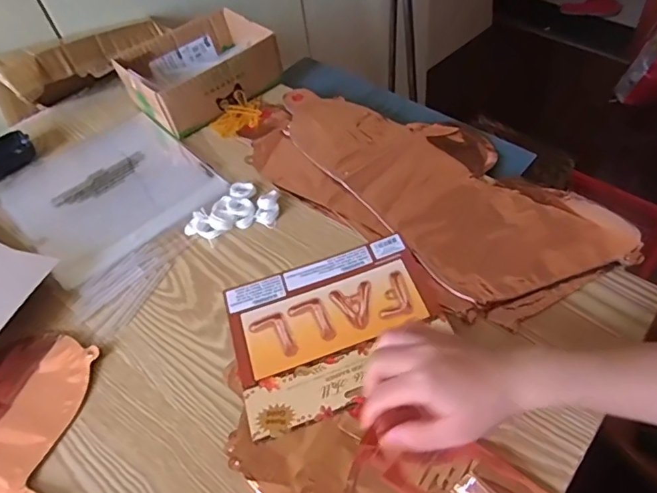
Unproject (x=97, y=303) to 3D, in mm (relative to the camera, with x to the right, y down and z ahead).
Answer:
(-229, 57, 526)

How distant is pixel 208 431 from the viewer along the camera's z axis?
1.426ft

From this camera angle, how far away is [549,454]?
0.39 meters

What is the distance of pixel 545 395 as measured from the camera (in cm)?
34.3

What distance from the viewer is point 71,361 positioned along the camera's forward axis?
48.6cm

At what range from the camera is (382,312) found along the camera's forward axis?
0.48 meters

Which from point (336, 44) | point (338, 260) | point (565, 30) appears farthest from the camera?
point (565, 30)

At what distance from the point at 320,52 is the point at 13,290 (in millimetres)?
973

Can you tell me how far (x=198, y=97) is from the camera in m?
0.67

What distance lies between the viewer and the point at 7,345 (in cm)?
51.4

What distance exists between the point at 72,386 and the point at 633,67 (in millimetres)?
2008

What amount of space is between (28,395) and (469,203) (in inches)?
18.45

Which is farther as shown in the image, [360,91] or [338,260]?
[360,91]

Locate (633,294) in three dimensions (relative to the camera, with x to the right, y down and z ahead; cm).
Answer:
(29.0, 4.6, 46.2)

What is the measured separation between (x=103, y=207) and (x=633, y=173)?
6.518 feet

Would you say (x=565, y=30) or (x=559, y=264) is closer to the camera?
(x=559, y=264)

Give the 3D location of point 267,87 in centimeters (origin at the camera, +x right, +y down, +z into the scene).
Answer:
(-8.3, -21.9, 70.6)

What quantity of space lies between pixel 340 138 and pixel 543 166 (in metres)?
0.48

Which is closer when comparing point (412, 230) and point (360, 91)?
point (412, 230)

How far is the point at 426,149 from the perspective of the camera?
61.9cm

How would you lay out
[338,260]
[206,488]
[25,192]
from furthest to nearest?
[25,192]
[338,260]
[206,488]

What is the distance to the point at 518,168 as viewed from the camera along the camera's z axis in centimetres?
60.8

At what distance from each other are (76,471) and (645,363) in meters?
0.45
